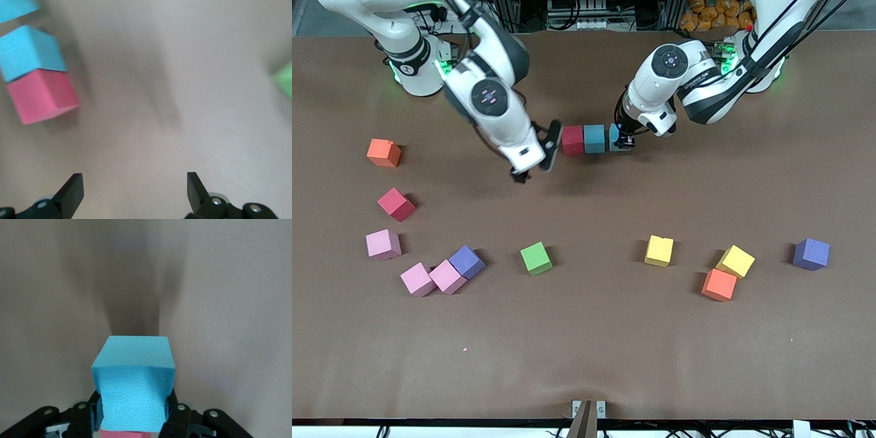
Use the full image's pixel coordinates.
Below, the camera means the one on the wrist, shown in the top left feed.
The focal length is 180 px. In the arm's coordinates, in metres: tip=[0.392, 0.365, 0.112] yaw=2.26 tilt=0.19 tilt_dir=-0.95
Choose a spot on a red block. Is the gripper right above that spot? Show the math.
Red block: at (43, 96)
Spot straight below the gripper: (153, 141)
Offset right in the image: about -0.142 m
Offset up in the image: about 0.073 m
Image right, in the arm's axes = (cos(yaw), sin(yaw)) = (cos(2.26), sin(2.26)) = (-0.636, 0.772)
Image up, in the arm's axes = (-sin(yaw), cos(yaw)) = (-0.772, -0.636)
Move = offset right * image right + offset up * image up = -0.142 * (-0.636, 0.772) + 0.073 * (-0.772, -0.636) = (0.034, -0.156) m
Goal = tip + move = (0.392, 0.365) + (0.034, -0.156) = (0.426, 0.209) m
Distance to move = sqrt(0.034^2 + (-0.156)^2) = 0.160 m
Lined up (within 0.02 m)? 0.160 >= 0.02, so no
